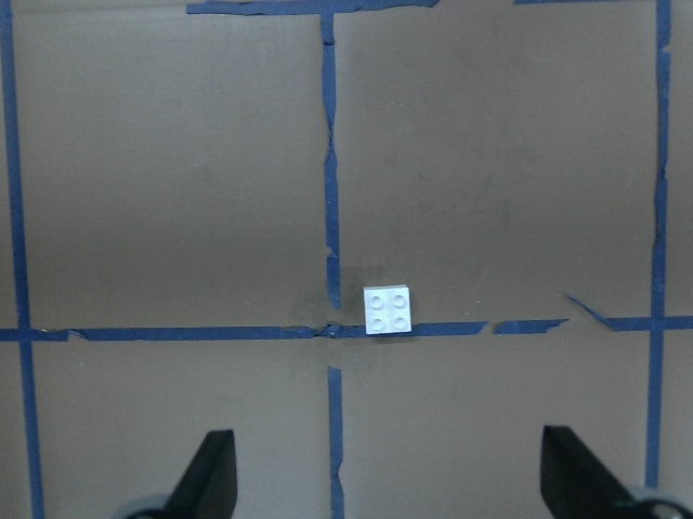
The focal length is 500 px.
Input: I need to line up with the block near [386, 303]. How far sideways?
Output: right by 0.5 inches
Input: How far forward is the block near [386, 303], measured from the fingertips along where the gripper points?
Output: 7.7 inches
